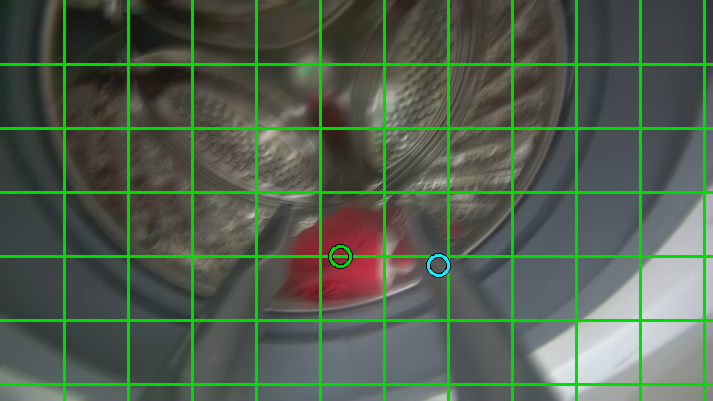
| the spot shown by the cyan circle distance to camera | 7.4 cm |
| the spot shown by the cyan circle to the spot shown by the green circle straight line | 23.2 cm |
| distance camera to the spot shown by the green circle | 29.8 cm |
